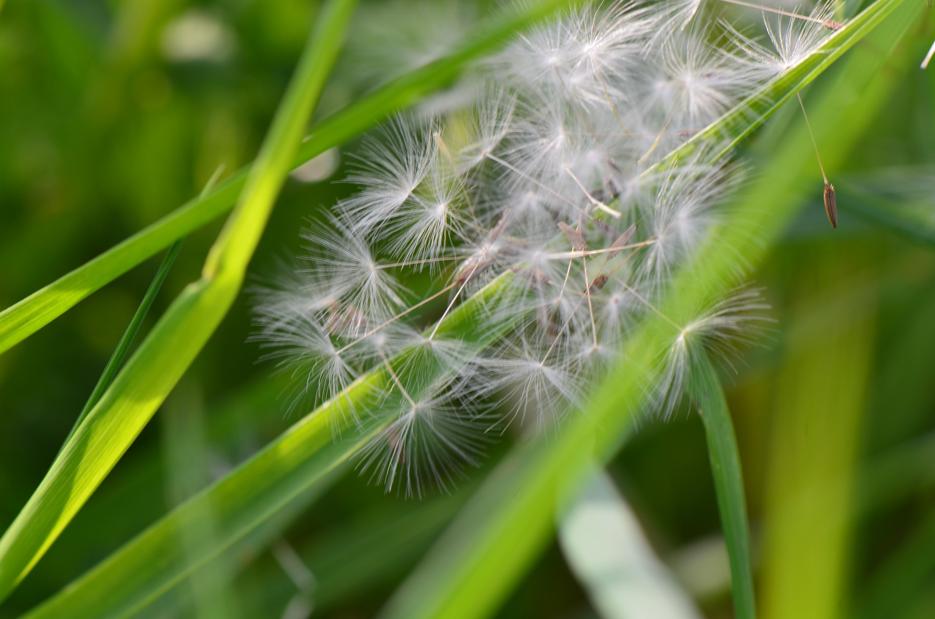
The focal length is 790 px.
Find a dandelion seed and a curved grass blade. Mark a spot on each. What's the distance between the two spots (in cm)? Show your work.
Dandelion seed: at (828, 185), depth ~ 5.9 cm
Curved grass blade: at (126, 337), depth ~ 5.4 cm
Offset in the image plane ~ 5.2 cm
Depth offset = 5.9 - 5.4 = 0.5 cm
Distance = sqrt(offset in the image plane**2 + depth offset**2) = sqrt(5.2**2 + 0.5**2) = 5.2 cm
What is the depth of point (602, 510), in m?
0.070
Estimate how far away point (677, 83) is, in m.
0.072
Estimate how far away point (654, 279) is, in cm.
6.4
